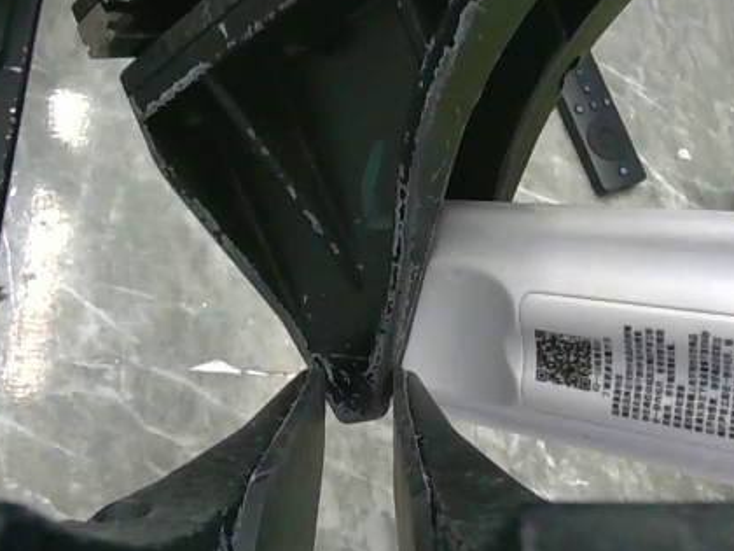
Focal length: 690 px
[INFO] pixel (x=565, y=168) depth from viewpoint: 46 cm
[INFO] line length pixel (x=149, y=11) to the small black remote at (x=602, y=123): 40 cm
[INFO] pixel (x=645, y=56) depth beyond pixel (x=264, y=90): 38 cm
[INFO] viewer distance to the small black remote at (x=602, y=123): 47 cm
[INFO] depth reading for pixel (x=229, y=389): 36 cm
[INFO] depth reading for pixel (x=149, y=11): 13 cm
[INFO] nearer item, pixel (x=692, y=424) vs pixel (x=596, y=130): pixel (x=692, y=424)
